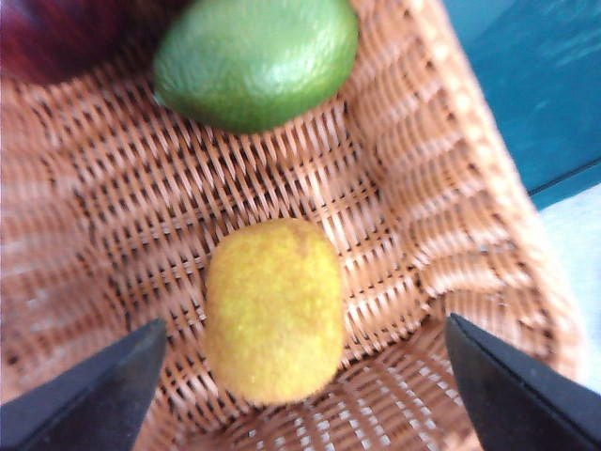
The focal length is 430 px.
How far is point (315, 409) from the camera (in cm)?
18.6
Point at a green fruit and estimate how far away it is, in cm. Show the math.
Pixel: (255, 61)
Edge pixels: (153, 67), (352, 67)
Size in pixels = 352 − 153 = 199 px
True size ≈ 7.7 cm
Depth = focal length × true size / size in pixels = 430 × 7.7 / 199 = 16.6 cm
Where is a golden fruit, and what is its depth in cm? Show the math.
Pixel: (274, 308)
Edge pixels: (274, 219), (274, 405)
Size in pixels = 405 − 219 = 186 px
True size ≈ 6.7 cm
Depth = focal length × true size / size in pixels = 430 × 6.7 / 186 = 15.5 cm
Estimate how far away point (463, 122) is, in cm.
15.4
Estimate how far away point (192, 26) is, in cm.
15.2
